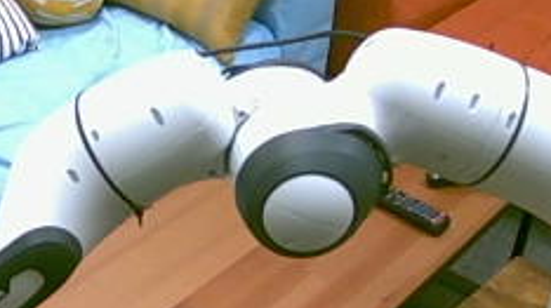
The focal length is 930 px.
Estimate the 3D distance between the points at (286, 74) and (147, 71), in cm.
12.9
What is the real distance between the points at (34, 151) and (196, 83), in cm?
14.5
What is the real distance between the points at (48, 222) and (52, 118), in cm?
9.0
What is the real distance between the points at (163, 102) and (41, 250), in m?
0.15
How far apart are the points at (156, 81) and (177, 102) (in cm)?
2.6
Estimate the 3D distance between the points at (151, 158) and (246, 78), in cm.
12.9
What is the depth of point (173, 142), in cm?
72.6
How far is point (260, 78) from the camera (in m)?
0.80
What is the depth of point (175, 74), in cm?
72.9
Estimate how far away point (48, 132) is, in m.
0.76
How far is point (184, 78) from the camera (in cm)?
72.6
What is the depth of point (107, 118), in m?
0.73
